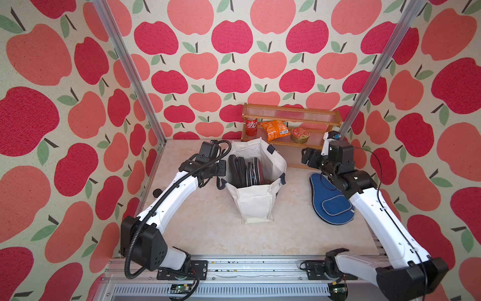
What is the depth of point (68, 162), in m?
0.583
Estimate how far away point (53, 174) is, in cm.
54.0
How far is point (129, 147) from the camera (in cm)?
90.5
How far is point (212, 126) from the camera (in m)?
1.186
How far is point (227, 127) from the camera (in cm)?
119.9
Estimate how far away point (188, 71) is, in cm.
92.6
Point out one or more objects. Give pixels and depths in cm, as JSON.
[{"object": "red cola can", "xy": [251, 123], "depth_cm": 96.4}, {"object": "orange snack bag", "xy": [276, 129], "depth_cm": 101.3}]
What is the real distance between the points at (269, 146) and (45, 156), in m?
0.763
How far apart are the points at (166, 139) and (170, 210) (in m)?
0.903
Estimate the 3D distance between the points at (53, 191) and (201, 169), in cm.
43.6
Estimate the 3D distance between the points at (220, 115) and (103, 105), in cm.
58.0
